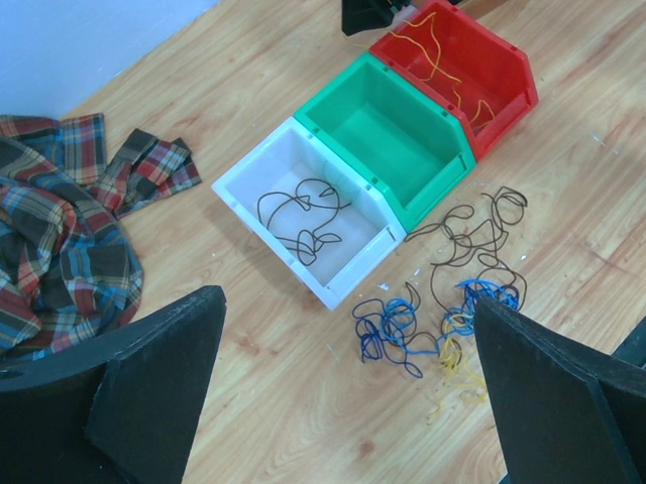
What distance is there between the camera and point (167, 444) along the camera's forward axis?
0.357 ft

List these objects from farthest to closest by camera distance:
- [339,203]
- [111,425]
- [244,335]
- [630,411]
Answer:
[339,203] → [244,335] → [111,425] → [630,411]

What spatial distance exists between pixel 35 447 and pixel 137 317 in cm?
49.0

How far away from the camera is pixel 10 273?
1.651 feet

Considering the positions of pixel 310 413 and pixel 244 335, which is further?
pixel 244 335

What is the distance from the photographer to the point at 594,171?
516mm

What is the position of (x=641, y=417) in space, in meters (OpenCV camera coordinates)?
(0.047, 0.026, 0.061)

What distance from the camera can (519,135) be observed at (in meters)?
0.542

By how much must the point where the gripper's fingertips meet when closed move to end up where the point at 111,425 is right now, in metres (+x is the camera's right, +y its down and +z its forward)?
(-0.049, 0.015, -0.065)

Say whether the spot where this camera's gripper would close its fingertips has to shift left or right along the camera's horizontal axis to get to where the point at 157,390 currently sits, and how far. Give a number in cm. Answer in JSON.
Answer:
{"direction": "left", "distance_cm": 4.7}

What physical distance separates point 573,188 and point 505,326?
48.0cm

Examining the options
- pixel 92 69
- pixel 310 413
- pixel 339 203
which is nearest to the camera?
pixel 310 413

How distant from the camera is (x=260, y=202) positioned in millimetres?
544

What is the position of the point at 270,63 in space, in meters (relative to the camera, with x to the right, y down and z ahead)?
(-0.073, -0.250, 0.615)

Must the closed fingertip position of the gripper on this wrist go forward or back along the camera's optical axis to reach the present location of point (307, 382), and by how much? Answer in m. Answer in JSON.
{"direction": "forward", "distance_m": 0.328}

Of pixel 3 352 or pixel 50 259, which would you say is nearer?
pixel 3 352

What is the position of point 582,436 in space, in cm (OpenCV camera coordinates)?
(4.8, 3.6, 7.6)

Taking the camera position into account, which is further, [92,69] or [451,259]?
[92,69]

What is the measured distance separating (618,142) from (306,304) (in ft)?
1.439

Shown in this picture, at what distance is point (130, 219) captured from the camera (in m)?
0.561

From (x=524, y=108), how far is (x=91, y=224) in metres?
0.538

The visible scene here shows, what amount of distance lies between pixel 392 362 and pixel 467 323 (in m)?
0.095

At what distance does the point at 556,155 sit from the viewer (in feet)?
1.733

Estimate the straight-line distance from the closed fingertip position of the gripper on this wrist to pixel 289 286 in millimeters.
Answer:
368

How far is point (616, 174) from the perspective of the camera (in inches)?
20.15

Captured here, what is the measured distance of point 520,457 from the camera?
10.4cm

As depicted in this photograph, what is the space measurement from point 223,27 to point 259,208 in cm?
29.6
